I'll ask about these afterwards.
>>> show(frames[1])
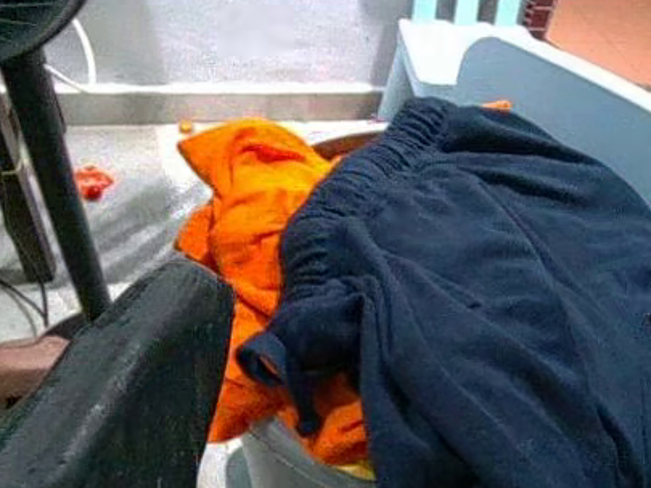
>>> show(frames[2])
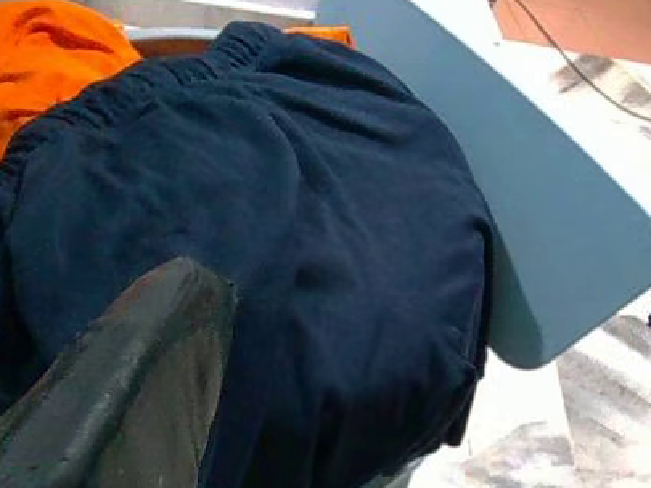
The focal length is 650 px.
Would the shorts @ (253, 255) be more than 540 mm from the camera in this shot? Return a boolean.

False

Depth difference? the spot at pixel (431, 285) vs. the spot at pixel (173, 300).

310 mm

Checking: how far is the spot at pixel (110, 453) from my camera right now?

64 mm

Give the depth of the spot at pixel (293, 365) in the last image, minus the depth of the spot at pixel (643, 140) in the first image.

-146 mm

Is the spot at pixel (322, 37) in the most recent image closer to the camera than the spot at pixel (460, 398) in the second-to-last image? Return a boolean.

False

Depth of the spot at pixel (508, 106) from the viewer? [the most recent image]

472 mm

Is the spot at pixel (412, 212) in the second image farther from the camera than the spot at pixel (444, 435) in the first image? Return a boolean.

True

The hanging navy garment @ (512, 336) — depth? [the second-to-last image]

297 mm

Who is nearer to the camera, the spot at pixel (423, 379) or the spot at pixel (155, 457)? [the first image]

The spot at pixel (155, 457)

